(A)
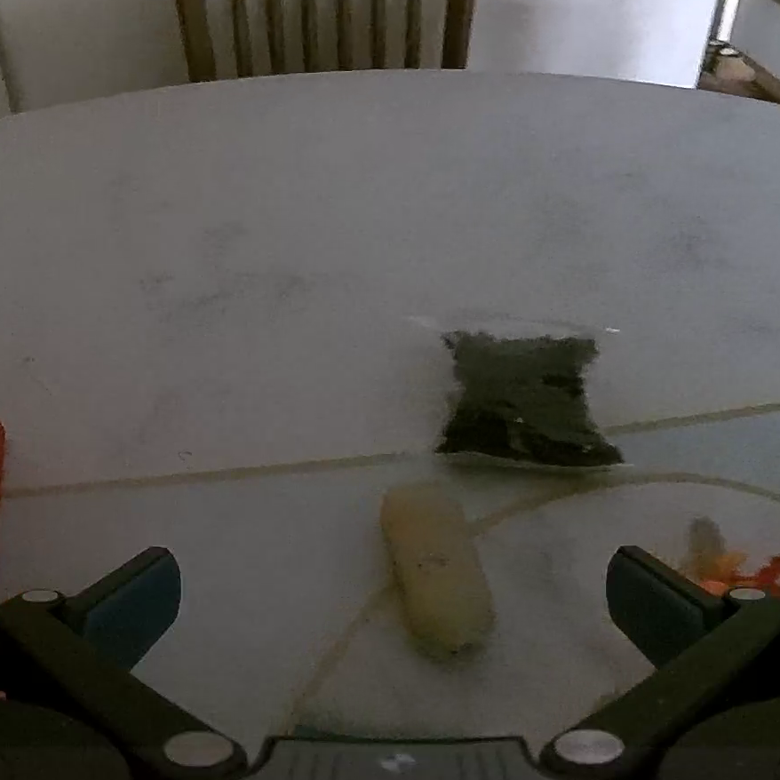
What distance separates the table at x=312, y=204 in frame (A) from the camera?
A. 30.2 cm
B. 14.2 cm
A. 30.2 cm
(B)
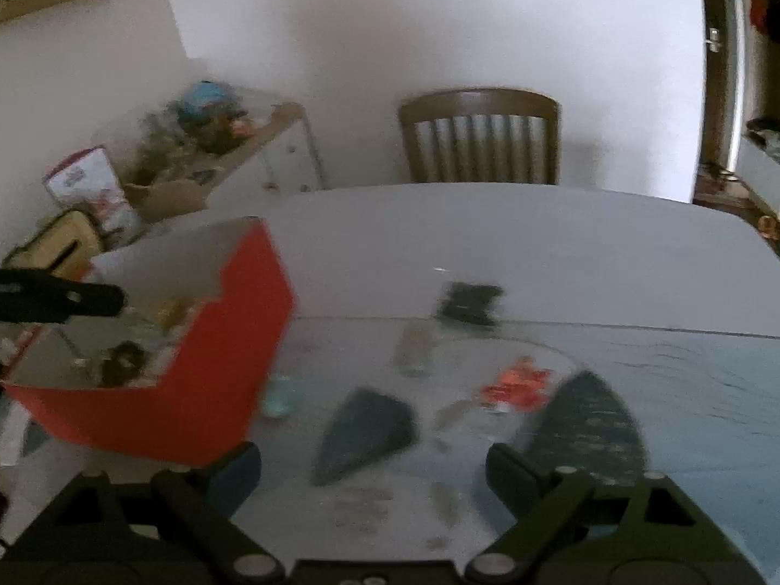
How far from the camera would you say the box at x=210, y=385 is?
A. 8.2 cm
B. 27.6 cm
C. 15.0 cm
B. 27.6 cm
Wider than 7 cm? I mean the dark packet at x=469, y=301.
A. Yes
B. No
B. No
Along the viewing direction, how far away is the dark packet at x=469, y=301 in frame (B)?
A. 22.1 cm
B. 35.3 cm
B. 35.3 cm
